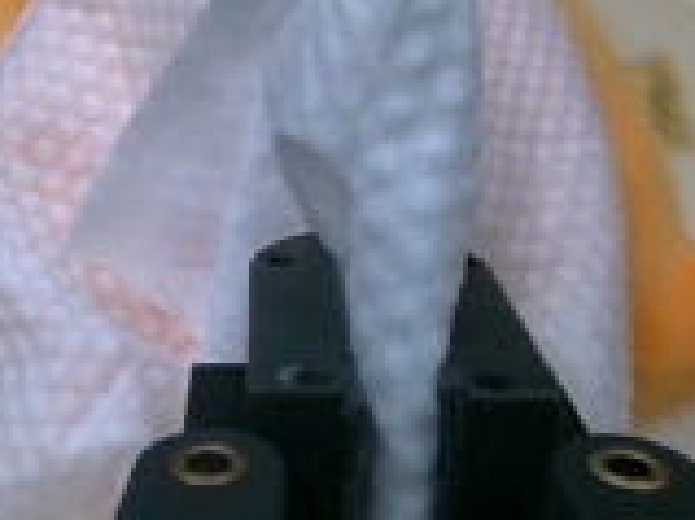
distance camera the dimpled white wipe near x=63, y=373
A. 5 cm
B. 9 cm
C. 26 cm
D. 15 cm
B

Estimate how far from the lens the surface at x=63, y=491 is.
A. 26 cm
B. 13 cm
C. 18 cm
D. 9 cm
D

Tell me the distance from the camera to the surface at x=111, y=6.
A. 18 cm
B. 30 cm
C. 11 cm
C

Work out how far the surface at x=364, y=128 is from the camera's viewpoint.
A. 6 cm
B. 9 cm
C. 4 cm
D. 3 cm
B

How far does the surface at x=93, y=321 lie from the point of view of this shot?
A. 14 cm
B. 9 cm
B

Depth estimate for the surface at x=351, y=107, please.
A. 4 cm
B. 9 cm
B

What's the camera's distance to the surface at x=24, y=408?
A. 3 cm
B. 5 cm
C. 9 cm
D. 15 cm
C

